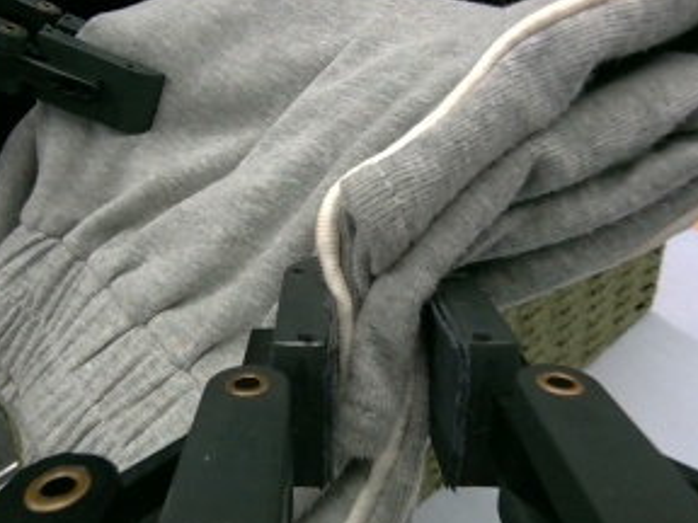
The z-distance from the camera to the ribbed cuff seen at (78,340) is 17 centimetres.
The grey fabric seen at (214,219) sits 15 centimetres from the camera.
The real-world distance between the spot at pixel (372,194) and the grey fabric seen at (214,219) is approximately 8 centimetres.
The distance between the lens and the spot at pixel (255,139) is 17 centimetres.
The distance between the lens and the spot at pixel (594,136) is 9 centimetres.
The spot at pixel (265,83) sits 17 centimetres from the camera.
